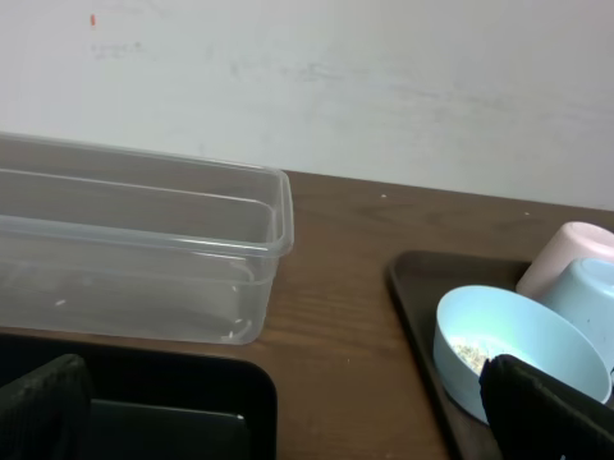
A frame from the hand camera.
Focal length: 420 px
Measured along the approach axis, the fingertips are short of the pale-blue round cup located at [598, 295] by 18.2 cm.
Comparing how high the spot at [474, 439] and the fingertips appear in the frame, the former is lower.
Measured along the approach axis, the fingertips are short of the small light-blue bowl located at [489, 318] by 21.2 cm.
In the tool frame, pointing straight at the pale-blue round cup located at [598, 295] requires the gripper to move down.
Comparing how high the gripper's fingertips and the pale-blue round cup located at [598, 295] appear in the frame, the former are lower.
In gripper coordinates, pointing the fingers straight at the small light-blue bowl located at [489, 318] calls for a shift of 17.0 cm to the right and 15.0 cm down.
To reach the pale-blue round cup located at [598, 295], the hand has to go right.
